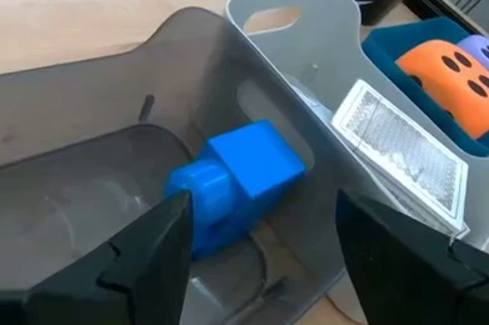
### Along the gripper's pointing direction, how far is the fingertip plane from the orange dotted cube at pixel 462,85 in cm?
18.6 centimeters.

### Which way to the orange dotted cube at pixel 462,85 from the tool tip, left or right?
Right.

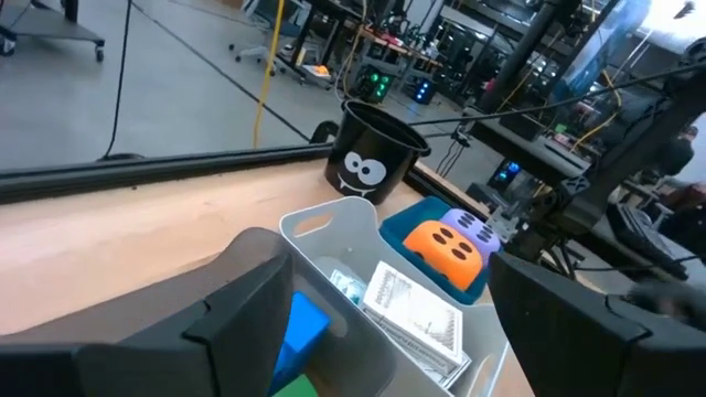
### Along the gripper's pointing direction, how far is the fingertip plane from the orange cube at pixel 435,242 in cm?
24.1 centimeters.

### Which way to the orange cube at pixel 435,242 from the tool tip, left or right?
Right.

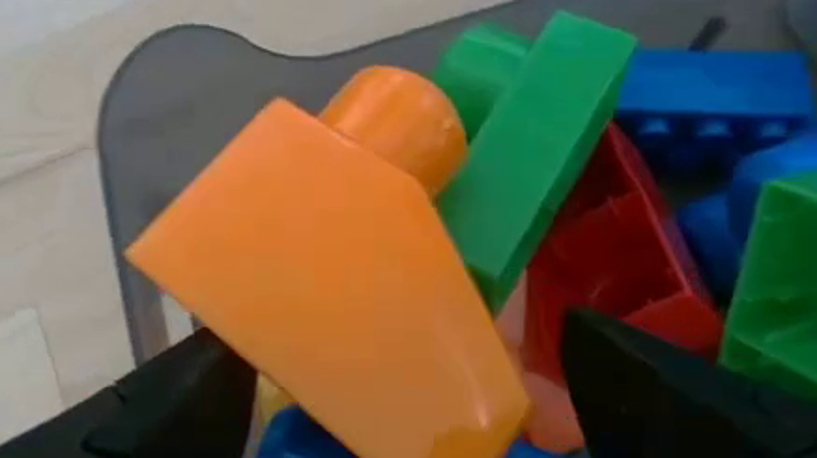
### Along the gripper's pointing direction, how far is the fingertip plane from the blue brick at pixel 711,103 in cm?
4.9 centimeters.

### Which way to the blue brick at pixel 711,103 from the tool tip, left or right?
Right.

